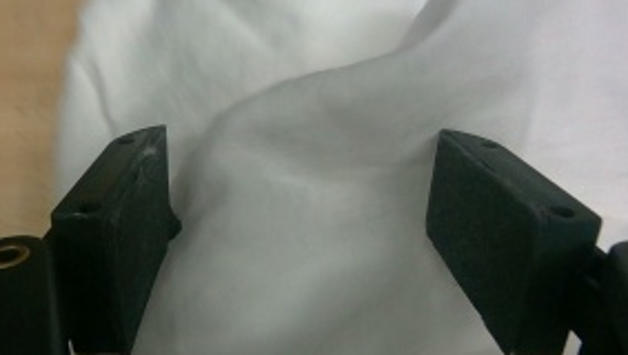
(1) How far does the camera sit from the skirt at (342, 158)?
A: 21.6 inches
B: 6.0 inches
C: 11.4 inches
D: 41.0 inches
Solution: B
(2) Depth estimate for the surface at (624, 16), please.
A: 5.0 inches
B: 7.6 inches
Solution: B
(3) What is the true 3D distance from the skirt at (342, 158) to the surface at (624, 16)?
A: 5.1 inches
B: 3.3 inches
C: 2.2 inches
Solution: A
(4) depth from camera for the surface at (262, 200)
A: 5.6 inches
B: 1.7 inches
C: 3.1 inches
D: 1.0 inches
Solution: A
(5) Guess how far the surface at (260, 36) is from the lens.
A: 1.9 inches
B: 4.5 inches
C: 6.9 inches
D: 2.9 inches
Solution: C
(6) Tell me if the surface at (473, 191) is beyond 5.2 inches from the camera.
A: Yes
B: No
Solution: B
